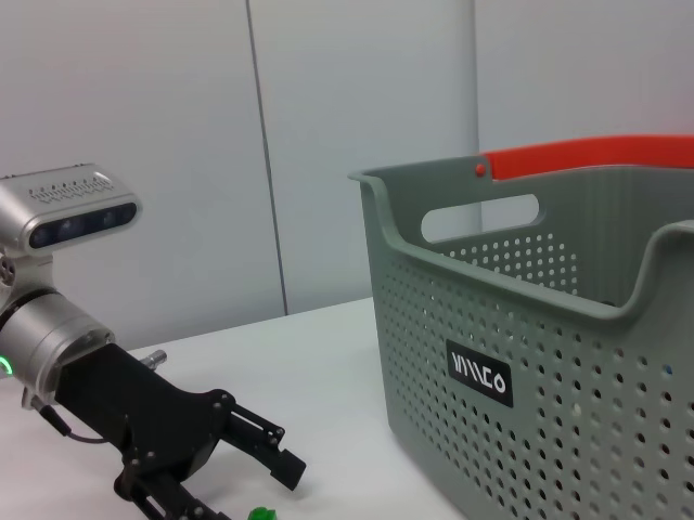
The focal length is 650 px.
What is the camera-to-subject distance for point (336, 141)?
0.816 metres

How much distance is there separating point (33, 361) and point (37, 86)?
40.6 cm

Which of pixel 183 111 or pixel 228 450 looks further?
pixel 183 111

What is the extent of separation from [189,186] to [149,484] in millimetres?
471

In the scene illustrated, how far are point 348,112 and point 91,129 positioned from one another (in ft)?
0.973

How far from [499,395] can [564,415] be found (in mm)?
44

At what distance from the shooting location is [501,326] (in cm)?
30.6

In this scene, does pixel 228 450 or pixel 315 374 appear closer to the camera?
pixel 228 450

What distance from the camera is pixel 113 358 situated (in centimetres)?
42.2

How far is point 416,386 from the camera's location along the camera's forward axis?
41.1 centimetres

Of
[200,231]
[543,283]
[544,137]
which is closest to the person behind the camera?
[543,283]

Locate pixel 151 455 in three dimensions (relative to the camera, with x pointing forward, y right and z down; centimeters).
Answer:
(37.0, -11.3, 10.7)

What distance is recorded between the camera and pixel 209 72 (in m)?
0.752

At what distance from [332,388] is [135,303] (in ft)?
1.045

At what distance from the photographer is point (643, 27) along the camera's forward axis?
54.8cm

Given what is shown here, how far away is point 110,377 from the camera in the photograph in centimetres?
40.8

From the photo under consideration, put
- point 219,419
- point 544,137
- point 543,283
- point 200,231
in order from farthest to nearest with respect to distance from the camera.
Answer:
point 200,231, point 544,137, point 543,283, point 219,419

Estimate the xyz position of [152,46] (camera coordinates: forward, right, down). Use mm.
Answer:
(727, -220, -240)

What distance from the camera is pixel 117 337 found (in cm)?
77.9

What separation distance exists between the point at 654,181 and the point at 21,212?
0.443 m

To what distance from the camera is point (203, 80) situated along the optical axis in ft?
2.467

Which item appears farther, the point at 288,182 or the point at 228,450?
the point at 288,182

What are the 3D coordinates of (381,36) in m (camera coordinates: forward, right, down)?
(0.801, 0.034, -0.277)
